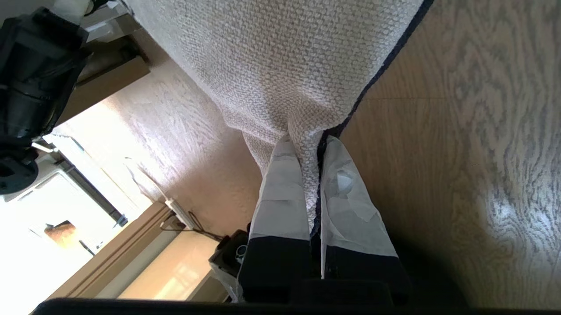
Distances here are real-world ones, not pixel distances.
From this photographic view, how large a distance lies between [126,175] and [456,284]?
180.5 cm

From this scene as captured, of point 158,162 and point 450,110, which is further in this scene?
point 158,162

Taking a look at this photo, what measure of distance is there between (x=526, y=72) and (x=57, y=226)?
4039 millimetres

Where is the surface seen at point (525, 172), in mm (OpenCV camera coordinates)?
(295, 16, 333)

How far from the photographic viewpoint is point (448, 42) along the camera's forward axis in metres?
0.292

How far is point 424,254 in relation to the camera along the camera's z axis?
53.9 cm

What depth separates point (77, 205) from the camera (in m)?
3.237

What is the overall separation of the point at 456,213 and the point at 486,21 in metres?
0.287

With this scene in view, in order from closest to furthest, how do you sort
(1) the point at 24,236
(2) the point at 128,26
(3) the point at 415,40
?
(3) the point at 415,40, (2) the point at 128,26, (1) the point at 24,236

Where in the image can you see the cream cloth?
(307, 148)

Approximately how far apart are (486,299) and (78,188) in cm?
382.7

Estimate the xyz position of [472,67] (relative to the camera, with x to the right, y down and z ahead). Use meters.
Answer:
(0.203, -0.097, 0.294)

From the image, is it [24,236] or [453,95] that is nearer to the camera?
[453,95]

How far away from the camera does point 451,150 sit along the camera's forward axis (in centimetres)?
37.2

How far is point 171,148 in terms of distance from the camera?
988 mm

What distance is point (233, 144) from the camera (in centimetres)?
71.1

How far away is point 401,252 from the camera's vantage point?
545 millimetres

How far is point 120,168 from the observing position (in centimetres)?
172.8
